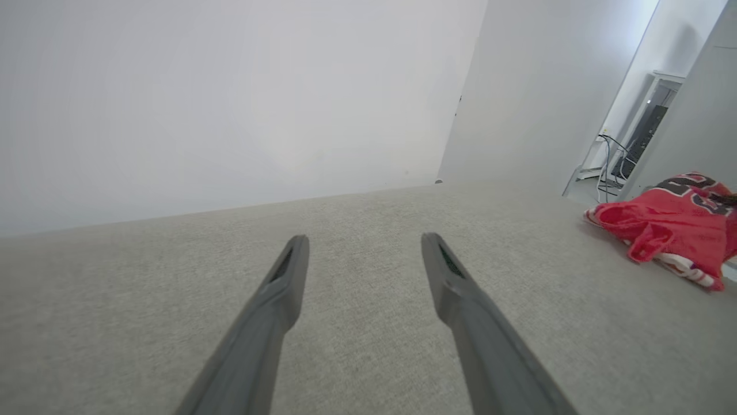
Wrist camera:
For my depth test, please say which of the garment at x=668, y=222 and the surface at x=673, y=327 is the farther object. -> the garment at x=668, y=222
If I'm looking through this camera, how far away is the surface at x=390, y=198, in millimeters? -> around 372 mm
Estimate the distance that separates the garment at x=668, y=222 and the surface at x=300, y=380. Use millimeters. -> around 434 mm
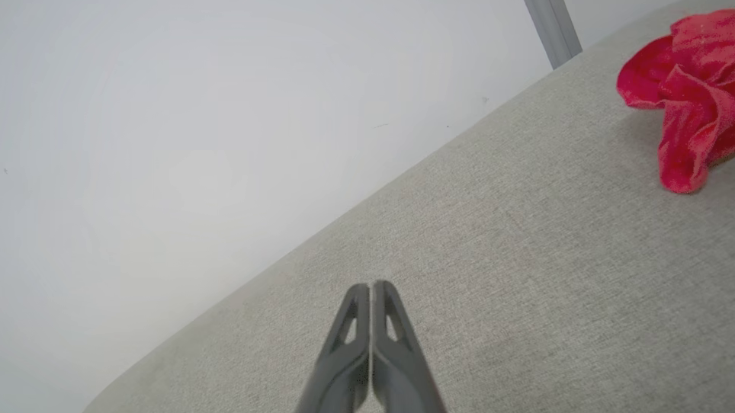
For my depth test, please say which of the surface at x=493, y=230 and the crumpled red-and-white garment at x=731, y=68 is the farther object. -> the surface at x=493, y=230
If I'm looking through this camera, how far away is the surface at x=7, y=46, in millimeters? -> around 427 mm
Estimate the distance that separates the crumpled red-and-white garment at x=731, y=68 and the surface at x=7, y=46. Use millimeters. -> around 661 mm
